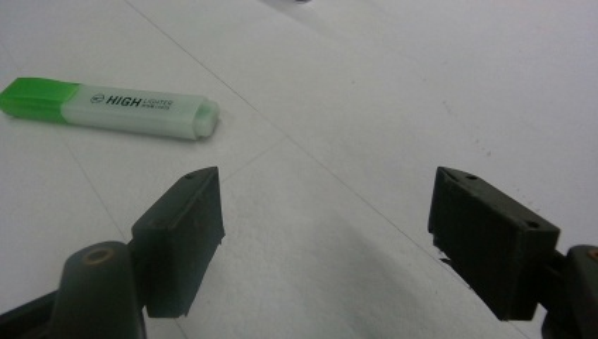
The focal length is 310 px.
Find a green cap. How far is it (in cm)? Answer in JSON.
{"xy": [34, 96], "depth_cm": 16.3}
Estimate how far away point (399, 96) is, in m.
0.188
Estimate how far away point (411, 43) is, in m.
0.220
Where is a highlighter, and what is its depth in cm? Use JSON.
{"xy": [179, 116], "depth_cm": 15.6}
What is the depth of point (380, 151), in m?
0.163
